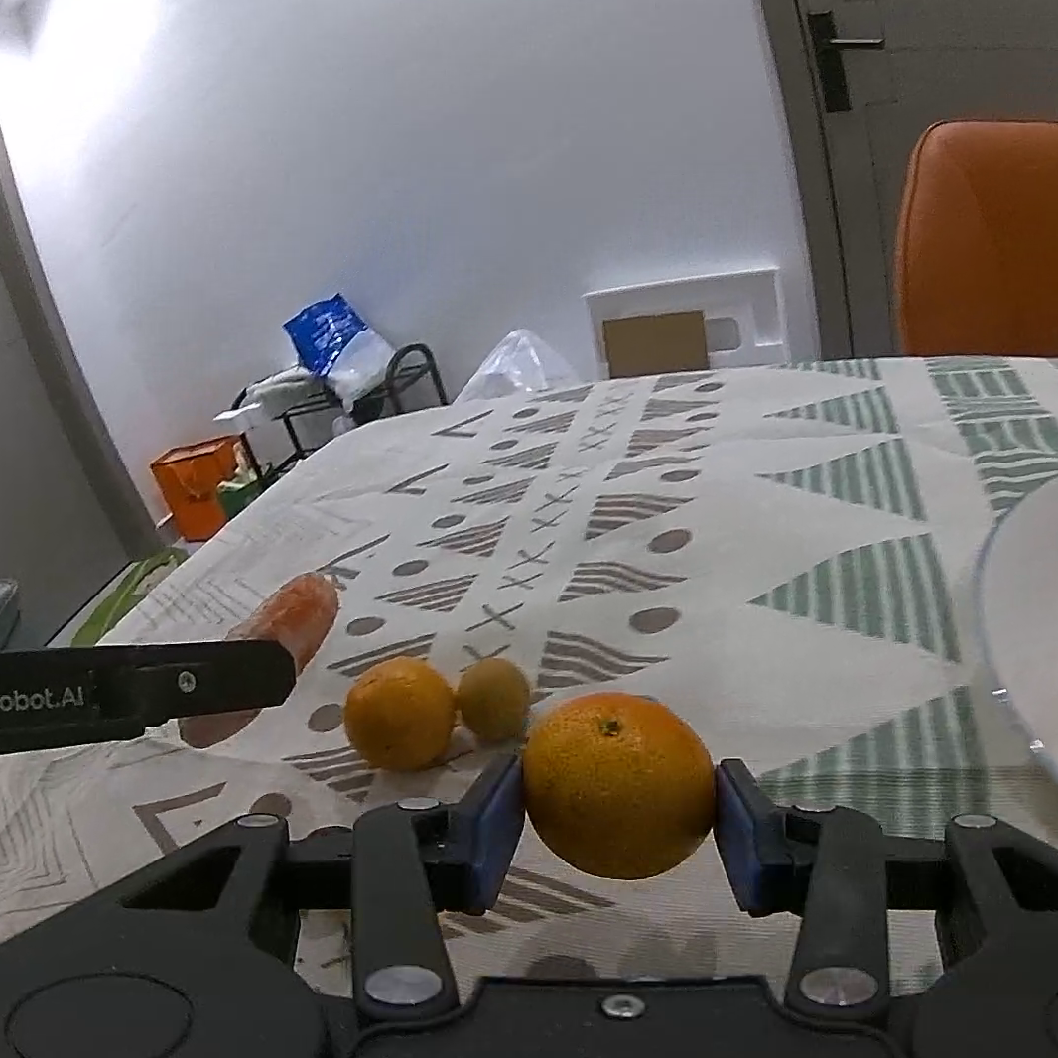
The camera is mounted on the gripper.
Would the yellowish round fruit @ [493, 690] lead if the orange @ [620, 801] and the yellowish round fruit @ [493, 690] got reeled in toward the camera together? No.
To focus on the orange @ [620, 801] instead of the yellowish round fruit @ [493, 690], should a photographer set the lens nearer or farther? Nearer.
